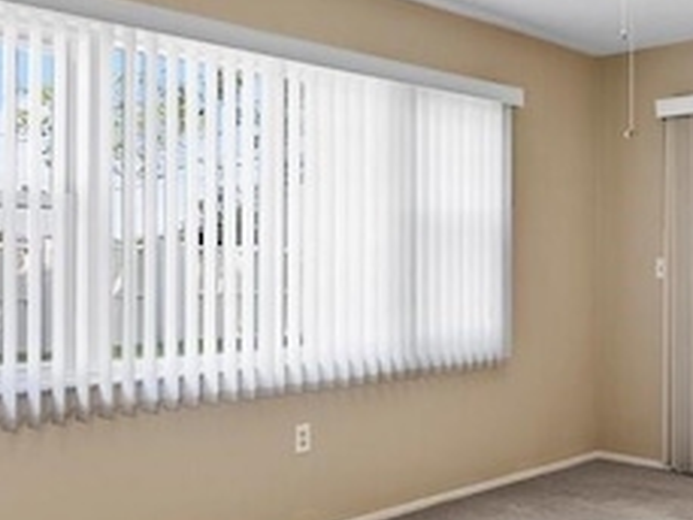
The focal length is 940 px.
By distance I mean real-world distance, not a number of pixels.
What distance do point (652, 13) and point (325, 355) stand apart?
2361 millimetres

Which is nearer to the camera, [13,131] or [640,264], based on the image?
[13,131]

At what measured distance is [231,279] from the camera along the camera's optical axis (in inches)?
150

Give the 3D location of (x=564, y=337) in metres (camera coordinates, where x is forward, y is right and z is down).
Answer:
(5.37, 1.29, 0.45)

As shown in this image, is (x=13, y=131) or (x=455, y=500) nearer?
(x=13, y=131)

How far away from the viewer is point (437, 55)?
4665 mm

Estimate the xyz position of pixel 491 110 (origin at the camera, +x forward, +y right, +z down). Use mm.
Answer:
(4851, 773, -780)

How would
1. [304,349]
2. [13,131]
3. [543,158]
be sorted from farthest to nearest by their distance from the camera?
[543,158], [304,349], [13,131]

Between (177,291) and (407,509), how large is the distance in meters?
1.62

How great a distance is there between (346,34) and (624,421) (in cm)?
281

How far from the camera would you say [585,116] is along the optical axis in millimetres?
5506

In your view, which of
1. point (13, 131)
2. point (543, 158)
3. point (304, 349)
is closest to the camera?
point (13, 131)

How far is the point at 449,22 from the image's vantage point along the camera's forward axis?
4.72 meters

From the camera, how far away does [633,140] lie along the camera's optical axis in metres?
5.36

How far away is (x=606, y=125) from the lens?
5.52 m

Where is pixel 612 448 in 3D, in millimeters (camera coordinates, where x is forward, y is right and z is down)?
(5484, 1611, 1140)

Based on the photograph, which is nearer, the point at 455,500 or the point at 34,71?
the point at 34,71

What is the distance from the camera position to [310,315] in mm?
4065

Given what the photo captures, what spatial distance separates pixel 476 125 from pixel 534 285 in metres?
1.00

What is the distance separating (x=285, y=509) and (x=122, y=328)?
1095mm

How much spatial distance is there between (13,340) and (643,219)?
3462mm

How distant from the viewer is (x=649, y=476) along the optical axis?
5.02 meters

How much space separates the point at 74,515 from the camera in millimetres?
3520
